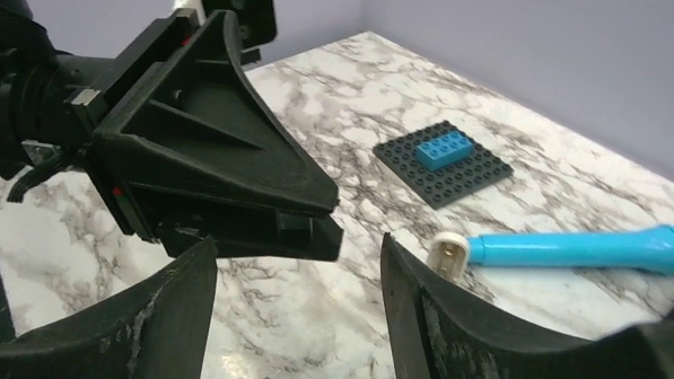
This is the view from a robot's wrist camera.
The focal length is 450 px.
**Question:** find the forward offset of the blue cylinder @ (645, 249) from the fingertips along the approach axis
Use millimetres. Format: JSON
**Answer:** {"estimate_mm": 148}

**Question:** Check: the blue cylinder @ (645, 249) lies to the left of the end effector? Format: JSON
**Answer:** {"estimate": false}

